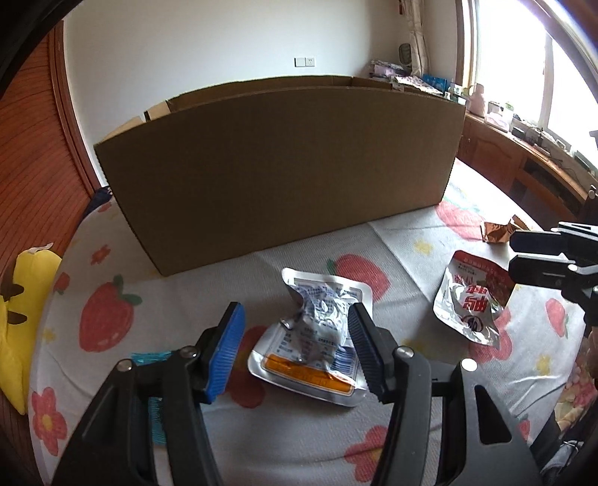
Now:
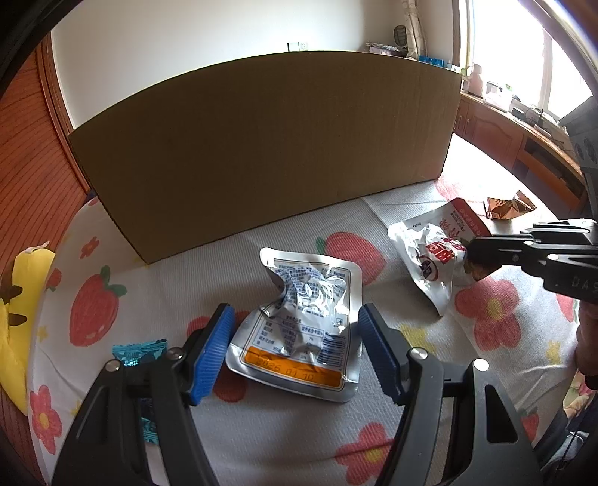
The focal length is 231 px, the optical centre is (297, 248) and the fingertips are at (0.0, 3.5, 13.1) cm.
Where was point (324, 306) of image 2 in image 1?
[338, 320]
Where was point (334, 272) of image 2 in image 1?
[347, 292]
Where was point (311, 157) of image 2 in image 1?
[324, 185]
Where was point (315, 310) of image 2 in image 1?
[330, 324]
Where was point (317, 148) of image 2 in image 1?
[330, 177]
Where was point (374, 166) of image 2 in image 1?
[380, 193]
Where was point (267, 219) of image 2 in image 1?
[280, 241]
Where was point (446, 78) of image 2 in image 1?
[450, 111]
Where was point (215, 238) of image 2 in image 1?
[231, 256]
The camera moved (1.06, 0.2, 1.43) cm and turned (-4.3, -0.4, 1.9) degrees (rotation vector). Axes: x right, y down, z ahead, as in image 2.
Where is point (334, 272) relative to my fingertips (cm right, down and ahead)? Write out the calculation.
Match in image 1: (347, 292)
Lens distortion: too large to triangulate
Depth ~ 13.3 cm
Right of the camera = (x - centre x) * depth / focal length = (334 - 297) * 13.3 / 231 = 2.1 cm
Down from the camera = (y - centre y) * depth / focal length = (272 - 248) * 13.3 / 231 = 1.4 cm
From the fingertips = (right, down, depth) - fingertips = (2.1, 1.4, 13.3) - (0.0, 3.5, 13.1) = (2.1, -2.1, 0.2) cm
If I closed now, would that point be between the fingertips? no
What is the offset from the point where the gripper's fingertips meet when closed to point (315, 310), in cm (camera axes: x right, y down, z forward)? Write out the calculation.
Match in image 1: (330, 324)
Lens distortion: small
With the camera's turn undone = (330, 324) rotated by (4.3, 0.4, -1.9) degrees = (333, 304)
Disparity in x = 333 - 315 = 18 px
Pixels from centre = 333 - 297 = 36 px
Depth = (focal length * move right - pixels from centre * move ahead) / disparity = (231 * 1.06 - 36 * 1.43) / 18 = (244.86 - 51.48) / 18 = 193.38 / 18 = 10.7 cm
Right of the camera = (x - centre x) * depth / focal length = (315 - 297) * 10.7 / 231 = 0.8 cm
Down from the camera = (y - centre y) * depth / focal length = (310 - 248) * 10.7 / 231 = 2.9 cm
From the fingertips = (right, down, depth) - fingertips = (0.8, 2.9, 10.7) - (0.0, 3.5, 13.1) = (0.8, -0.6, -2.4) cm
If I closed now, would that point be between the fingertips? maybe
